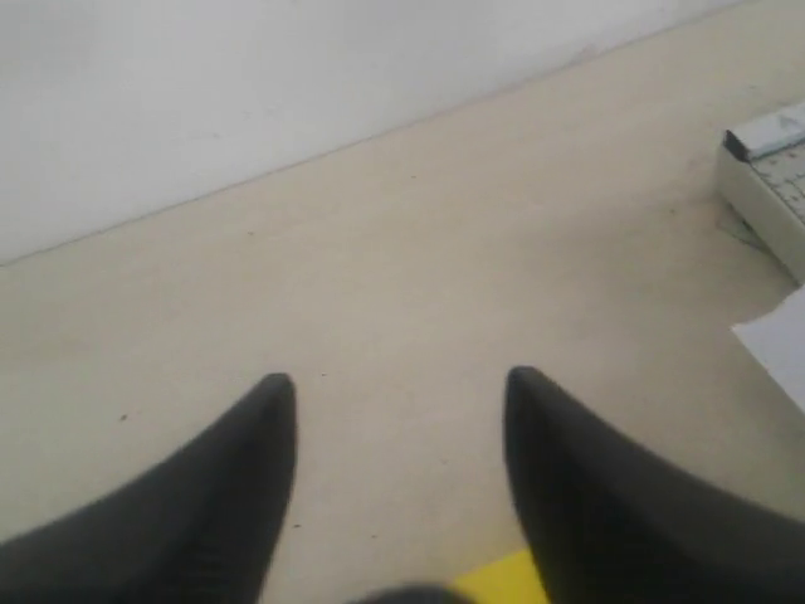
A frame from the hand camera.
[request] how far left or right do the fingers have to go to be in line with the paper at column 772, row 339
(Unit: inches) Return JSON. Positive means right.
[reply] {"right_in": 6.8}
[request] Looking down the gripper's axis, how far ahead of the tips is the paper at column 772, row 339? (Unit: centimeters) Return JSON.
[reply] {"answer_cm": 14.1}
